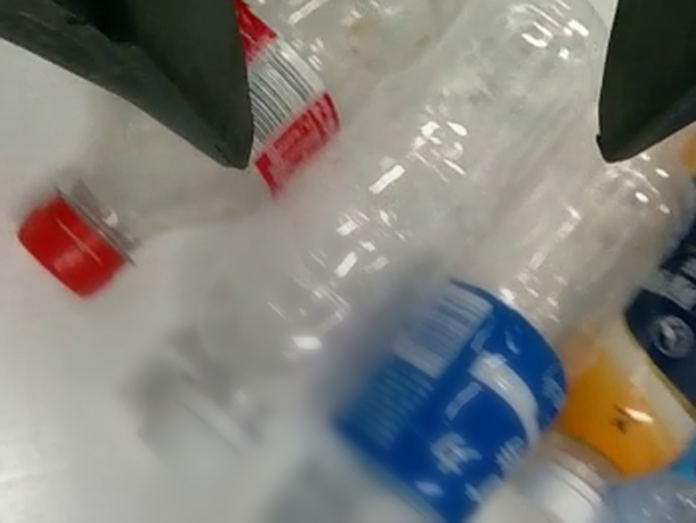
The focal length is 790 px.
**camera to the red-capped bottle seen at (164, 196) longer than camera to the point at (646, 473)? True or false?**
false

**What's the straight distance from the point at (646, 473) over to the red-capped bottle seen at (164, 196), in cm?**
21.3

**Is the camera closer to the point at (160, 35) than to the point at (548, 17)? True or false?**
true

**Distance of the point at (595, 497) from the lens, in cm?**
30.1

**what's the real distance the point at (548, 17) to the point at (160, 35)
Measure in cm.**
23.5

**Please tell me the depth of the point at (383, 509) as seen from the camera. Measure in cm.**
25.7

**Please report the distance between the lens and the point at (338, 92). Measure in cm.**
24.2

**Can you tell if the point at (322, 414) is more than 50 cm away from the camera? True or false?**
false

